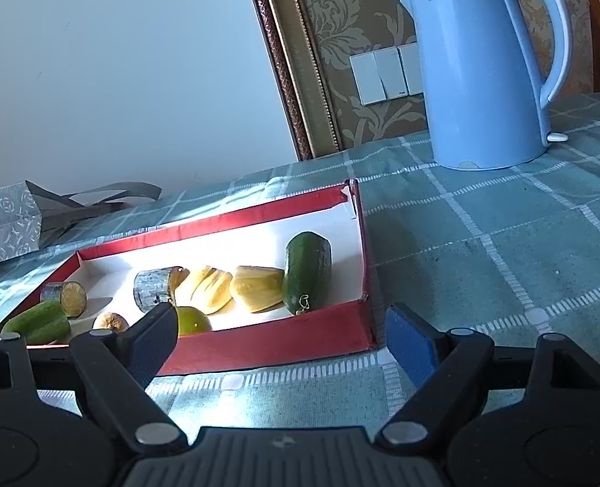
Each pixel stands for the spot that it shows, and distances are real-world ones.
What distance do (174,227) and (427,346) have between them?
351 mm

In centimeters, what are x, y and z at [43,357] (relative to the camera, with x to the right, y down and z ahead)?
(-5.8, 2.7, 8.1)

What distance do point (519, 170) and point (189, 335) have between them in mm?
366

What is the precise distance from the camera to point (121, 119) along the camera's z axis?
0.773 meters

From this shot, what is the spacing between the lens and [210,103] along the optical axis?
2.448 feet

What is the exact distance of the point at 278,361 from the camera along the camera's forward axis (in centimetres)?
23.4

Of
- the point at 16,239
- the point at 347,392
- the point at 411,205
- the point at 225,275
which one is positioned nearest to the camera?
the point at 347,392

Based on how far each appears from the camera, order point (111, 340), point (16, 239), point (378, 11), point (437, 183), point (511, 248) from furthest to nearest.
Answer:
point (378, 11)
point (16, 239)
point (437, 183)
point (511, 248)
point (111, 340)

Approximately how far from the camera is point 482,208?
349mm

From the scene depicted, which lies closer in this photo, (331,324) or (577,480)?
(577,480)

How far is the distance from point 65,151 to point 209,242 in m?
0.619

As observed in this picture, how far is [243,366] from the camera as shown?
23.8 centimetres

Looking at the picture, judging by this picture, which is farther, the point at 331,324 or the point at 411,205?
the point at 411,205

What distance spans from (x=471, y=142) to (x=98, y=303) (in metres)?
0.419

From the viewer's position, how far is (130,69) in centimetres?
73.3

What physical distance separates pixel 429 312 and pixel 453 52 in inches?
12.03

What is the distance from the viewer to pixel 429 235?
13.04 inches

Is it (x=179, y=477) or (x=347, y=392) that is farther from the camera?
(x=347, y=392)

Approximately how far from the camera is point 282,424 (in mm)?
197

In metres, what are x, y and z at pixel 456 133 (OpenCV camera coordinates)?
(0.175, -0.120, 0.438)

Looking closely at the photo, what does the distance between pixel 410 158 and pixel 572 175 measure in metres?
0.224

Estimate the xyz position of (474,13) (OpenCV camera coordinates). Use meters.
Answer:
(0.187, -0.237, 0.370)

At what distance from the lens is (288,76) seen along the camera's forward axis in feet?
2.222
